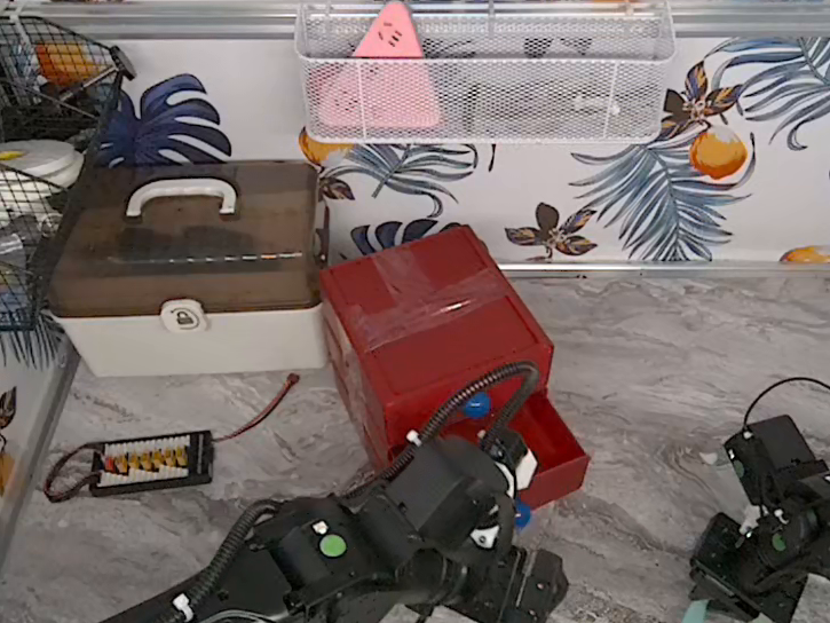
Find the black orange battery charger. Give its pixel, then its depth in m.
(151, 463), 1.013 m
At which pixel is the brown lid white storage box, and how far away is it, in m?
(187, 268), 1.021 m
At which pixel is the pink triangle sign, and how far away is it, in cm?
(393, 39), 90.1 cm
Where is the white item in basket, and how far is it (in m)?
(20, 186), 0.817 m
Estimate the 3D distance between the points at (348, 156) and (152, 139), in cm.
25.3
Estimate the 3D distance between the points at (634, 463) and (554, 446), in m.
0.15
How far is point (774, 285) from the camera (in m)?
1.23
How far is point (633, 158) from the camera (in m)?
1.14
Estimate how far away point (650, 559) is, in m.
0.96
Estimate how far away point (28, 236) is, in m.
0.87
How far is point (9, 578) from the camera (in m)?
0.95
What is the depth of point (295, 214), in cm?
99.4
